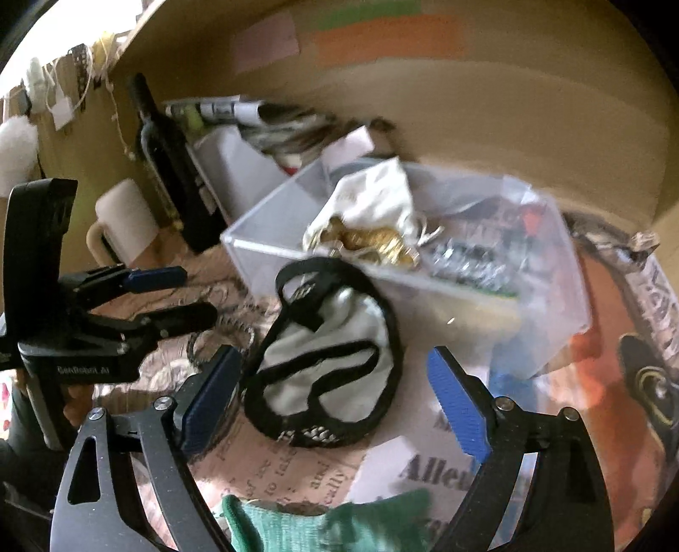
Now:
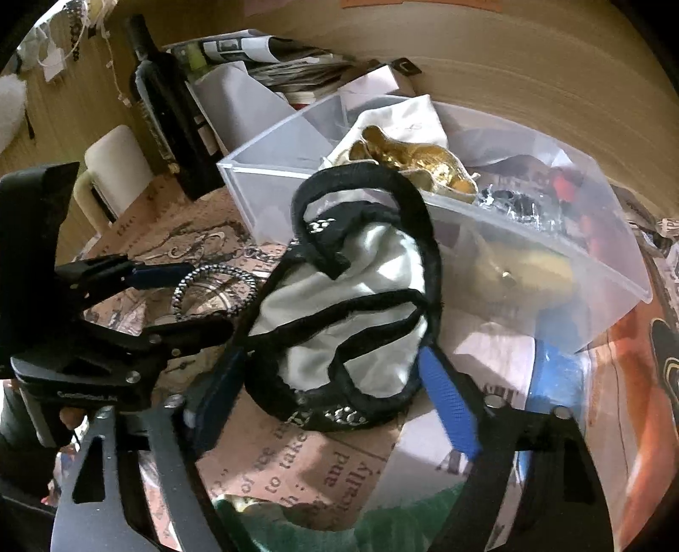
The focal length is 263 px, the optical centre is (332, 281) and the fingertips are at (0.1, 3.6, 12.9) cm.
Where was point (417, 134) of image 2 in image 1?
[384, 200]
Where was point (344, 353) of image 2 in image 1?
[317, 388]
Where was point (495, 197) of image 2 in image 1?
[454, 249]
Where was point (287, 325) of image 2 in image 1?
[273, 367]
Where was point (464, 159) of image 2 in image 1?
[433, 210]
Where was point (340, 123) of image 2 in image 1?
[324, 186]
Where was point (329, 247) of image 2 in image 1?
[311, 307]
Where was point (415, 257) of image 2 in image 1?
[378, 312]
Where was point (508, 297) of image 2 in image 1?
[462, 337]
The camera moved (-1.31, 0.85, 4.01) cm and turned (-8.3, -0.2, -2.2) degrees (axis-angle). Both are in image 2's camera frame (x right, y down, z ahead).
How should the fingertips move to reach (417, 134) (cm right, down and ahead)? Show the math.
In image 1: (384, 200)
Lens distortion: too large to triangulate
Estimated depth: about 17.1 cm
Right of the camera: about 6.5 cm
Down from the camera: about -11.3 cm
From the fingertips = (right, down, depth) - fingertips = (6.5, -11.3, 17.1) - (0.1, 3.6, 12.9) = (6.4, -14.9, 4.2) cm
Between the fingers? no
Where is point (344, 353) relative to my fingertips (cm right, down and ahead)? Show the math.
In image 1: (317, 388)
Lens distortion: small
Corrected for the turn = (317, 388) rotated by (8.3, 0.2, 2.2) degrees = (315, 345)
Shift in x = 315 - 344 = -29 px
Pixels from centre = 315 - 332 = -17 px
Depth = (focal length * move right - pixels from centre * move ahead) / shift = (263 * (-1.31) - (-17) * 4.01) / (-29) = (-344.53 - (-68.17)) / (-29) = -276.36 / (-29) = 9.5 cm
Right of the camera = (x - centre x) * depth / focal length = (344 - 332) * 9.5 / 263 = 0.4 cm
Down from the camera = (y - centre y) * depth / focal length = (353 - 281) * 9.5 / 263 = 2.6 cm
From the fingertips = (right, down, depth) - fingertips = (0.4, 2.6, 9.5) - (0.1, 3.6, 12.9) = (0.3, -1.0, -3.4) cm
Between the fingers? maybe
